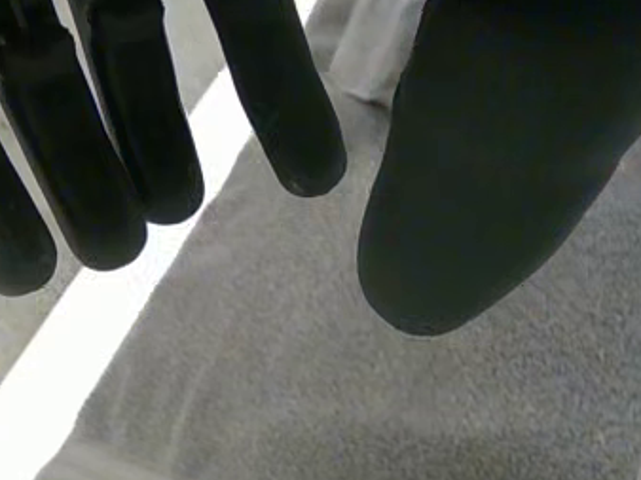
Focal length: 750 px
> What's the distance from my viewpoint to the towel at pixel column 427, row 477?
0.281 metres
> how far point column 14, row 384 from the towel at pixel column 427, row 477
0.539 metres
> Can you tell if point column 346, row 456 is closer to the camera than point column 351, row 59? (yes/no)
yes
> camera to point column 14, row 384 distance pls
0.695 metres
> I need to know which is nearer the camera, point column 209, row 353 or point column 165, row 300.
point column 209, row 353
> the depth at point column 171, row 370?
0.460 metres
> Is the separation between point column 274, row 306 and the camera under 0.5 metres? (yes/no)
yes
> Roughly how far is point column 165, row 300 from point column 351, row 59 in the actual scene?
0.218 metres
